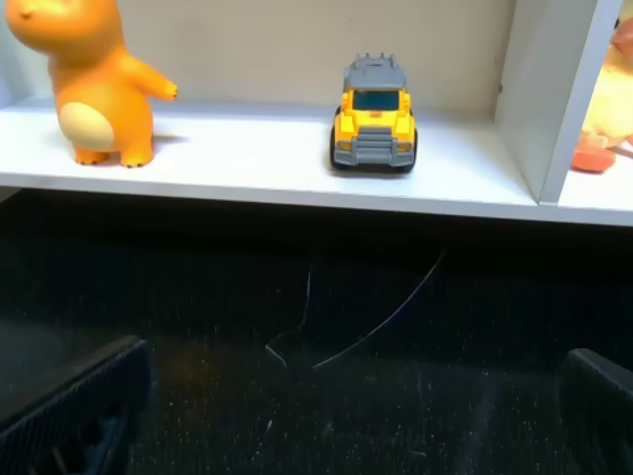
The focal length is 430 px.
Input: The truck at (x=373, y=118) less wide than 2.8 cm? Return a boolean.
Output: False
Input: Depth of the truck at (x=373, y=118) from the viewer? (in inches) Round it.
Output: About 11 in
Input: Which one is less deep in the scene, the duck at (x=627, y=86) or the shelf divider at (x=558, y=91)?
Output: The shelf divider
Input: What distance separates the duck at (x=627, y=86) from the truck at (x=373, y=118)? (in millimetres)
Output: About 199 mm
